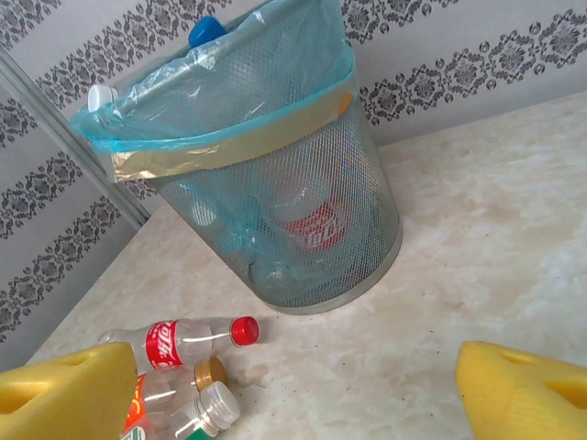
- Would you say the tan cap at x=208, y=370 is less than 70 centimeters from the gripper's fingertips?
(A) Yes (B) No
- A
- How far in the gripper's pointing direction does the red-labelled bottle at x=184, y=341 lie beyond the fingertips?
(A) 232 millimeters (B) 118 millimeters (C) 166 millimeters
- A
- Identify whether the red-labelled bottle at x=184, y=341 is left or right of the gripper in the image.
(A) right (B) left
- B
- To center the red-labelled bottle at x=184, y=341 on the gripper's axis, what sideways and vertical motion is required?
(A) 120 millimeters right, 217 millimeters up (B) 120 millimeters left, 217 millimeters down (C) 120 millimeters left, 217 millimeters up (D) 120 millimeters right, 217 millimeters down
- B
